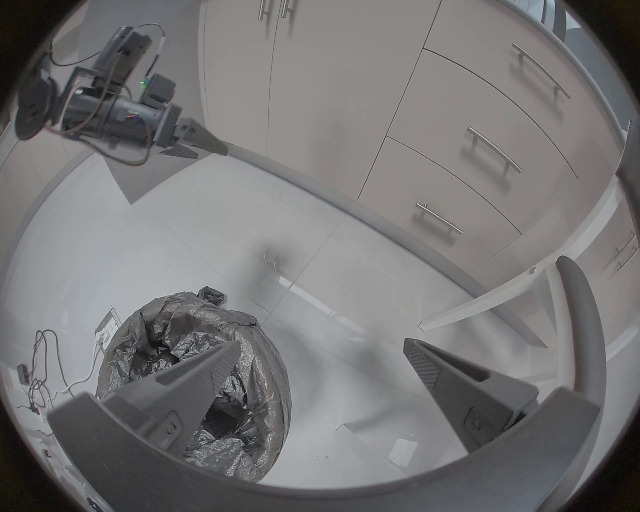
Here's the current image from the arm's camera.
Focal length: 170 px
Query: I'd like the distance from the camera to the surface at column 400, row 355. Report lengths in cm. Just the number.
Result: 41.6
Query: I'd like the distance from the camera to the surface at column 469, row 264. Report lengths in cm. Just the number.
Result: 45.1
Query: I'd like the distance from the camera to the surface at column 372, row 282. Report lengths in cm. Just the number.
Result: 52.3
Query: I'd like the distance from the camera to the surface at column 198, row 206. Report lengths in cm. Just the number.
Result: 54.7
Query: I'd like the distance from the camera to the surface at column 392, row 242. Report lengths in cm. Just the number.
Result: 63.2
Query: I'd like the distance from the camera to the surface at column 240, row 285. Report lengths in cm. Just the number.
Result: 43.7
